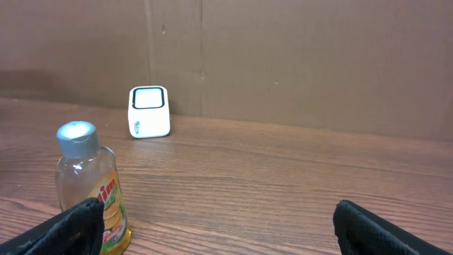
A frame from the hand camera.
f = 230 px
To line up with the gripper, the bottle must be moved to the right in this image.
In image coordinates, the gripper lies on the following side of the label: right.
